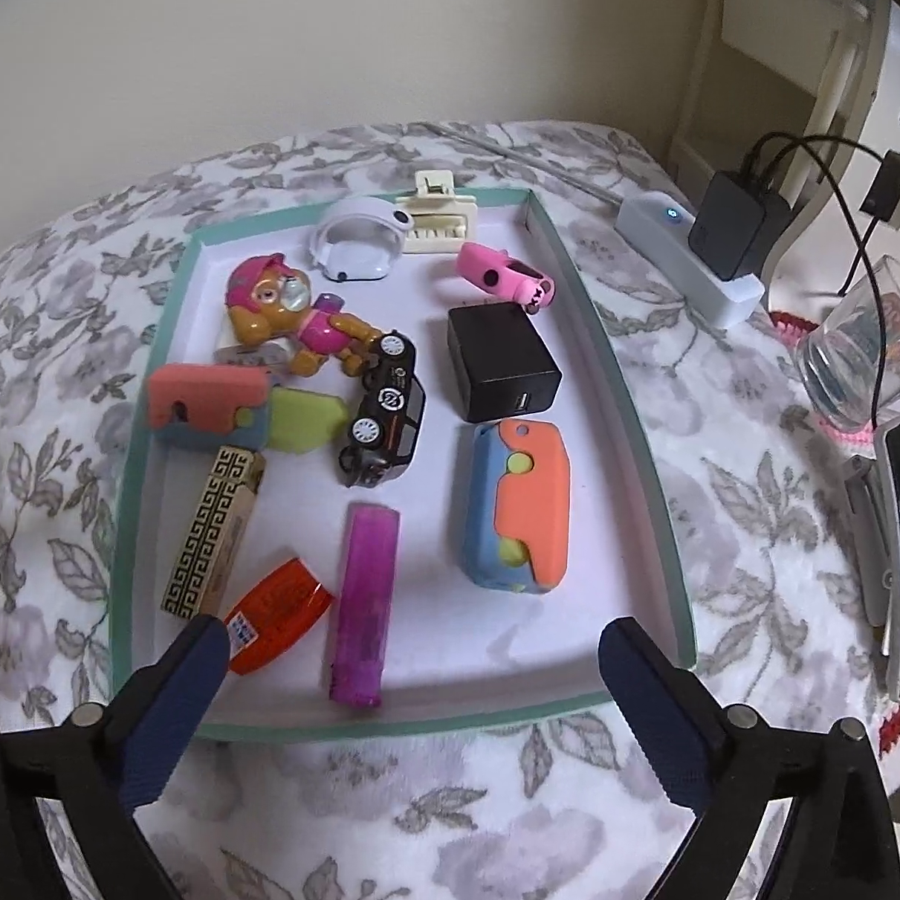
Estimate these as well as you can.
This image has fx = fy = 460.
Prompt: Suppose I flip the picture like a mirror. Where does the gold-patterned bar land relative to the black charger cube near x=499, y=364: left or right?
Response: right

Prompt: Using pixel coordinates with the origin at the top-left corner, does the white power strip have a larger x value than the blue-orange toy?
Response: yes

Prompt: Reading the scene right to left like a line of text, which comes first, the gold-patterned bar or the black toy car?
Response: the black toy car

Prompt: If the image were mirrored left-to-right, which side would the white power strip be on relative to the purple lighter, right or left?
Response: left

